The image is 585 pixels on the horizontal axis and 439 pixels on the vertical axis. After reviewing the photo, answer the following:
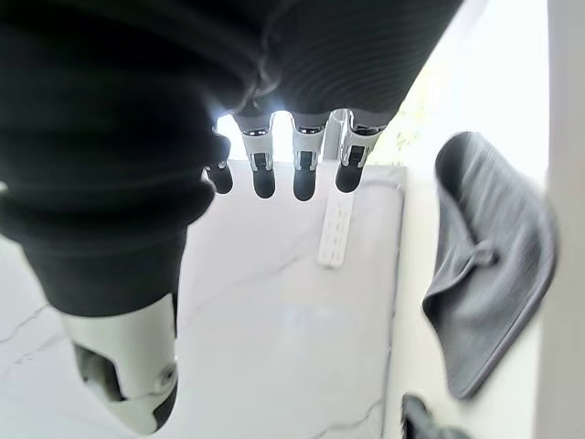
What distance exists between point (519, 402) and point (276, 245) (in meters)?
0.633

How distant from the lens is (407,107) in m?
0.795

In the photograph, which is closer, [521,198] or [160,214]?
[160,214]

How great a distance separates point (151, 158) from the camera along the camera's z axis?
0.053m

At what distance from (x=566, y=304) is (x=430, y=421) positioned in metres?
0.276

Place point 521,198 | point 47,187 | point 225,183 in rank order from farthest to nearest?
point 521,198 → point 225,183 → point 47,187

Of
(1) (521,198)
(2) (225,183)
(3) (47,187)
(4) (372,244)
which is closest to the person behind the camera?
(3) (47,187)

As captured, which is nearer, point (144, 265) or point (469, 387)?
point (144, 265)

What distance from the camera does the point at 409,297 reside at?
666mm

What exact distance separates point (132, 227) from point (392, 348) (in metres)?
0.806

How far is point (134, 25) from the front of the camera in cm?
4.2

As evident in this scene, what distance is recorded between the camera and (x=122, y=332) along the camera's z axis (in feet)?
0.218

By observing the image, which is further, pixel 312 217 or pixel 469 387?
pixel 312 217

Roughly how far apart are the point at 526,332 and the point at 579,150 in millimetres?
154

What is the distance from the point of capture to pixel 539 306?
0.756 feet

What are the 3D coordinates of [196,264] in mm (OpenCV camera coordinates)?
(-252, 94, 875)

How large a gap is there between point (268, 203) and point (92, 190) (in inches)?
31.73

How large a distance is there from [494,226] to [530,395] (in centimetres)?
16.4

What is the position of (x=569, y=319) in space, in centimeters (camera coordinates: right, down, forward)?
(21.7, 6.4, 21.2)

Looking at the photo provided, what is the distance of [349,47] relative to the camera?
0.207 ft

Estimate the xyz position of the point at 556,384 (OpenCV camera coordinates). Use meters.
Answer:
(0.206, 0.112, 0.211)

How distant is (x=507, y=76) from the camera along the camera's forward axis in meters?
0.351

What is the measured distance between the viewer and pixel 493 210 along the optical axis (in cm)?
32.1
